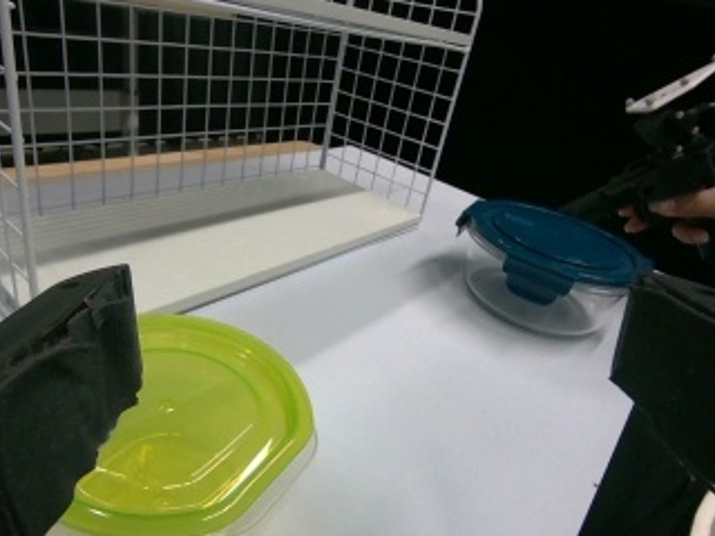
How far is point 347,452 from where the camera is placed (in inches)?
9.90

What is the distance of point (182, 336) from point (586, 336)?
1.115 feet

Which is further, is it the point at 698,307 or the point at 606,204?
the point at 606,204

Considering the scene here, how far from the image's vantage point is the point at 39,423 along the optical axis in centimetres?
6.0

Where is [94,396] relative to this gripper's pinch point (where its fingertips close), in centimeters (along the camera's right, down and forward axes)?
(-4.4, 1.2, -4.1)

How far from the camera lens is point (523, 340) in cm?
38.7

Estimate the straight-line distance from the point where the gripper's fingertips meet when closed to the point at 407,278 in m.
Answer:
0.327

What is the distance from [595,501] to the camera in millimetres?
259

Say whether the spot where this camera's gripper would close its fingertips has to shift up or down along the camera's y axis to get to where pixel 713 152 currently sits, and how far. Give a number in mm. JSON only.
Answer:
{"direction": "up", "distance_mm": 106}

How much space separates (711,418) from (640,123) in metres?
0.470

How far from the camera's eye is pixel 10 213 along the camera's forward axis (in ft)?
1.217

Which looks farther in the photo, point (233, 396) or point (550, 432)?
point (550, 432)

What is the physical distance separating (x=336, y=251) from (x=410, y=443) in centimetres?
20.9

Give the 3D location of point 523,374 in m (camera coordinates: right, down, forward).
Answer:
(0.116, 0.075, 0.347)

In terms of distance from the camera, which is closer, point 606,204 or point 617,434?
point 617,434

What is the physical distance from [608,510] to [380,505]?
123mm

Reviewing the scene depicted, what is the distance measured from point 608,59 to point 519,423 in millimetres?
1032

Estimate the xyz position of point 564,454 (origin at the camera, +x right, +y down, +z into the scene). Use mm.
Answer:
(119, 108, 286)

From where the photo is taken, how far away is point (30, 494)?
2.29 inches

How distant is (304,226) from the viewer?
0.452m

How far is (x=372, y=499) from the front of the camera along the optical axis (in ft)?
0.756

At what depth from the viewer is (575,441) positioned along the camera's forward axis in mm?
298

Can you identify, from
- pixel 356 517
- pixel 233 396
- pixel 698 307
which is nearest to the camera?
pixel 698 307

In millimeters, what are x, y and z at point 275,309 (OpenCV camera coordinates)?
(-60, 30, 350)

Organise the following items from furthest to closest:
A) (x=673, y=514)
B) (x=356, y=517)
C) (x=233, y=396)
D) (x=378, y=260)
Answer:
(x=378, y=260)
(x=673, y=514)
(x=356, y=517)
(x=233, y=396)

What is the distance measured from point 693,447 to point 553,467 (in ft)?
0.735

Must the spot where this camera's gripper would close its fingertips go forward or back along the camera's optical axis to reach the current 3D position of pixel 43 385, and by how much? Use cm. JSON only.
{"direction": "back", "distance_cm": 5.3}
